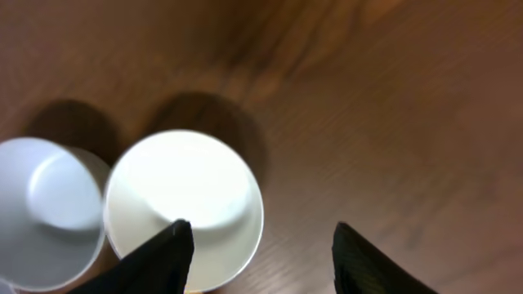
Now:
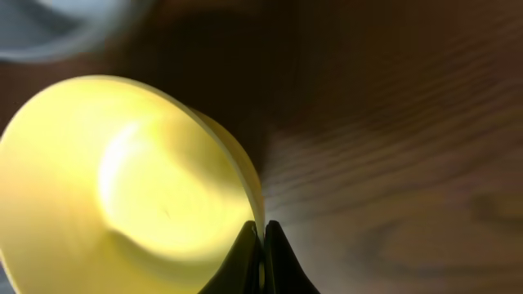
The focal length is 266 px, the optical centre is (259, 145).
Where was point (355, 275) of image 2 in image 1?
out of view
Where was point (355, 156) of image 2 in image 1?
[273, 271]
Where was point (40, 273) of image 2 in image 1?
out of view
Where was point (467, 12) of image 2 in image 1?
[313, 165]
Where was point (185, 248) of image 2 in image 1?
out of view
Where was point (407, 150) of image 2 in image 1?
[306, 259]
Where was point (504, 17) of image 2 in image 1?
[337, 162]
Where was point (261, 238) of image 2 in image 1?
on the gripper
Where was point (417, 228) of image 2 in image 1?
out of view
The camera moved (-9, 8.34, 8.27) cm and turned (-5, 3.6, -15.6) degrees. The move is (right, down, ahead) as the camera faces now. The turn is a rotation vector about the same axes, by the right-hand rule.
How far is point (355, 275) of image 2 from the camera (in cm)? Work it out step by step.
Same point in image 1: out of view, so can't triangulate
Estimated depth ≈ 17.4 cm
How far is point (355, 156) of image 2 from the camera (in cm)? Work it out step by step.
Same point in image 1: (273, 271)
Lens distortion: small
Without the rotation = (273, 271) rotated by (5, -3.6, 15.6) degrees = (226, 241)
Parallax in x = 226 - 355 = -129 px
Pixels from centre = 226 - 259 = -33 px
Depth = (focal length · move right - pixels from centre · move ahead) / parallax = (266 · (-9) - (-33) · 8.27) / (-129) = (-2394 - (-272.91)) / (-129) = -2121.09 / (-129) = 16.4 cm
